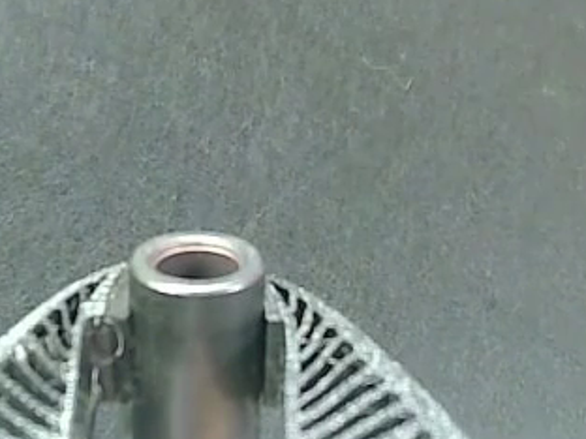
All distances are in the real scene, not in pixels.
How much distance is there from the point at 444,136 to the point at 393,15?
0.054 m

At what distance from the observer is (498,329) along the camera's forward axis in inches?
11.09

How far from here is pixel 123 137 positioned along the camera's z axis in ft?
0.832

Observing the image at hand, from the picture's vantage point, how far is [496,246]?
297mm

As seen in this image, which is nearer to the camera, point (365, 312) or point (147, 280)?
point (147, 280)

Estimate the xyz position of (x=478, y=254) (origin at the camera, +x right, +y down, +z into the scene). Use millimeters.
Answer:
(61, 11, 292)

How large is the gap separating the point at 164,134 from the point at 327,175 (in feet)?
0.184

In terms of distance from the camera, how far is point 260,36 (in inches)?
11.64

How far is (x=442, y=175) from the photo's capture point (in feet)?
0.990

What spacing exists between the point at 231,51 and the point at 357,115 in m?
0.049

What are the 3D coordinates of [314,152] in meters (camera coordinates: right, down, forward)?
(0.007, -0.022, 0.282)

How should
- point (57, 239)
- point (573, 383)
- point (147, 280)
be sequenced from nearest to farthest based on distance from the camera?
point (147, 280), point (57, 239), point (573, 383)

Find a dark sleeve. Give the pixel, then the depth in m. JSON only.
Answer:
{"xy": [196, 374], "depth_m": 0.118}

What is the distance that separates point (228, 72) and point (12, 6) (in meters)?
0.073

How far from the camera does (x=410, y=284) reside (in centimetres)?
27.5

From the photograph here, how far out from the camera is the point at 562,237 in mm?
313

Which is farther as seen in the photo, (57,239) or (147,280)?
(57,239)

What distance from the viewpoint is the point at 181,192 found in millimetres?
254
